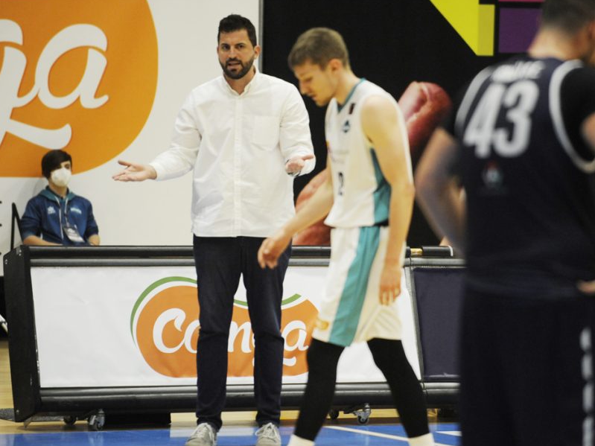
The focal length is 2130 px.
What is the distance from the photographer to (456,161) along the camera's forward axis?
5.69 m

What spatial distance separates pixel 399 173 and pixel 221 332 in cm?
329

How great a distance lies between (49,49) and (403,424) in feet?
50.9

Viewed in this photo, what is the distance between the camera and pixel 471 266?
5310mm

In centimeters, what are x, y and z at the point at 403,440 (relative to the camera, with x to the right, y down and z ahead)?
(61, 125, 1219)

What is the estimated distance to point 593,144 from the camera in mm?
4899

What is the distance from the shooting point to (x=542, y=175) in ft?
16.4

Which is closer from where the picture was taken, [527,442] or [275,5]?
[527,442]

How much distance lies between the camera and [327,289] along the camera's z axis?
28.5 ft

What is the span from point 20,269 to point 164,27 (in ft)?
37.5

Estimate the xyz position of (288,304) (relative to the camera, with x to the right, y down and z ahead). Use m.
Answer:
(-0.06, 0.53, 13.63)

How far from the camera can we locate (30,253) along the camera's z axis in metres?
12.9

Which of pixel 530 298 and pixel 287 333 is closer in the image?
pixel 530 298

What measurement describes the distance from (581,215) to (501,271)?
9.8 inches

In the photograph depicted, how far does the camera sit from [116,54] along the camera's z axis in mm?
23834

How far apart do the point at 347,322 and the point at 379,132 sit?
770mm

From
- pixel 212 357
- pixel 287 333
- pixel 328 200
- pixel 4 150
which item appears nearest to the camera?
pixel 328 200

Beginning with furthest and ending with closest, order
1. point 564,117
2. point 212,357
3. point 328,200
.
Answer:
point 212,357, point 328,200, point 564,117

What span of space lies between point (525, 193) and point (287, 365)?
8.44 metres

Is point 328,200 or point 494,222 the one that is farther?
point 328,200

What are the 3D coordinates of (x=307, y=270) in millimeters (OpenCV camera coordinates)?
(63, 308, 13756)

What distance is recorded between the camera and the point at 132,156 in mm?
23968

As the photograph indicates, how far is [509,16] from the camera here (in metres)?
24.9
